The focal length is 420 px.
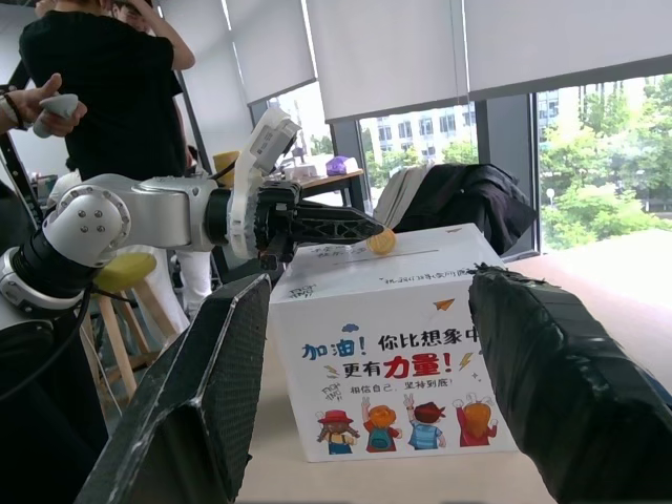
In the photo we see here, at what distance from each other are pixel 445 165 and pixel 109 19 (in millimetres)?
903

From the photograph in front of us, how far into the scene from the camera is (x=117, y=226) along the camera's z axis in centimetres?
32.2

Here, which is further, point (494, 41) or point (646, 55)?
point (494, 41)

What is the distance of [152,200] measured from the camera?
329 mm

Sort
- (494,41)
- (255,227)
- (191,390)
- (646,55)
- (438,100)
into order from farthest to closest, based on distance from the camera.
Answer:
(438,100) → (494,41) → (646,55) → (255,227) → (191,390)

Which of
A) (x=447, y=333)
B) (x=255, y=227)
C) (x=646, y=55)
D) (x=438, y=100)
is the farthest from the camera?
(x=438, y=100)

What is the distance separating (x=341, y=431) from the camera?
323 mm

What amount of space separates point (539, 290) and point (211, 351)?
0.199ft

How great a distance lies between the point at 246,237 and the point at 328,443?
0.178m

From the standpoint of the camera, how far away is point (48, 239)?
32.2cm

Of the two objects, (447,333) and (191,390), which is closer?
(191,390)

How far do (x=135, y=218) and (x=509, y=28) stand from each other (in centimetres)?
90.4

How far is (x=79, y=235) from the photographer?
32.0 centimetres

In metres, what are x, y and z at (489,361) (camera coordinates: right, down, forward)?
(0.037, 0.024, 0.091)

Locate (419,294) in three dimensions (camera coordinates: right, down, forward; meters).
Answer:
(0.065, 0.028, 0.275)

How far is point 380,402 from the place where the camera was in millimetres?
309

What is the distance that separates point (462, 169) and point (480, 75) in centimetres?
24.3

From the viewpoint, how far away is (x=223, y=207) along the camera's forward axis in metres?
0.343

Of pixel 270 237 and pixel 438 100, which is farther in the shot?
pixel 438 100

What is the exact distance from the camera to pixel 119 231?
32.6 centimetres

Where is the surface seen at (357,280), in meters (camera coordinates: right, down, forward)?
(0.026, 0.020, 0.301)

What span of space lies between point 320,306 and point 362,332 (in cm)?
3.5

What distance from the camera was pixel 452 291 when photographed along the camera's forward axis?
270 mm
